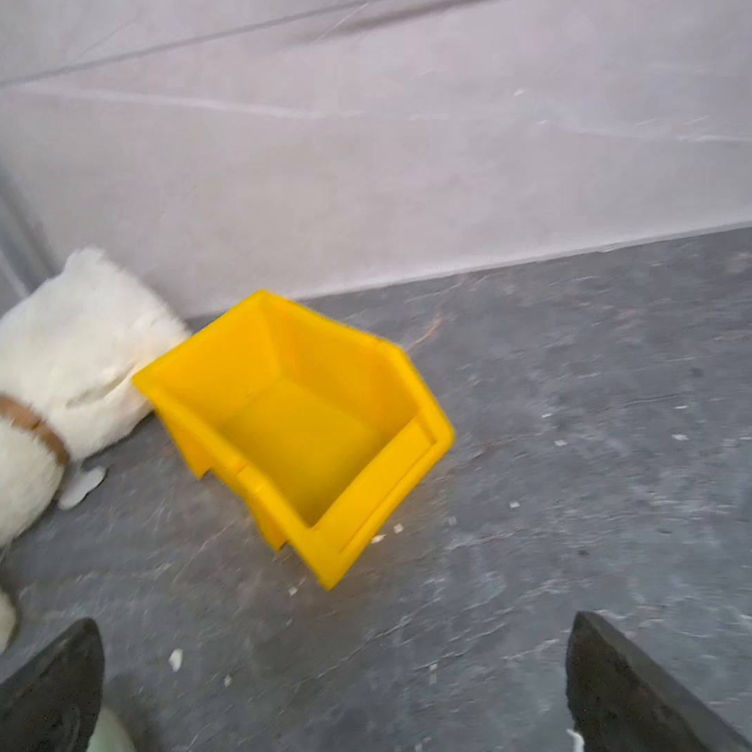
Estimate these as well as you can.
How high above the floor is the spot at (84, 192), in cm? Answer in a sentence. Its height is 13.2 centimeters.
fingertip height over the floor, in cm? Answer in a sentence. The tips are 16.3 centimeters up.
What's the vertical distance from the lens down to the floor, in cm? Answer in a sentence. The camera is at 26.2 centimeters.
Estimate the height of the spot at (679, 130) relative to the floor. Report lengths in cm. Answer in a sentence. It's 8.5 centimeters up.
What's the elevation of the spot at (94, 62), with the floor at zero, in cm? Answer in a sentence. It's 22.5 centimeters up.
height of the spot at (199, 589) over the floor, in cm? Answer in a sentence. It's 0.0 centimeters up.
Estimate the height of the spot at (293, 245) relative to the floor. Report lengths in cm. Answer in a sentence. It's 4.6 centimeters up.
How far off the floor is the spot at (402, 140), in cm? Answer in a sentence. It's 12.1 centimeters up.
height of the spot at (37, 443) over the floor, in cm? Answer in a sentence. Its height is 5.8 centimeters.
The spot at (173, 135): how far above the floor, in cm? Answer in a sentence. It's 16.3 centimeters up.
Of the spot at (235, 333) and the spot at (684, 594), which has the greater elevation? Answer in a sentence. The spot at (235, 333) is higher.
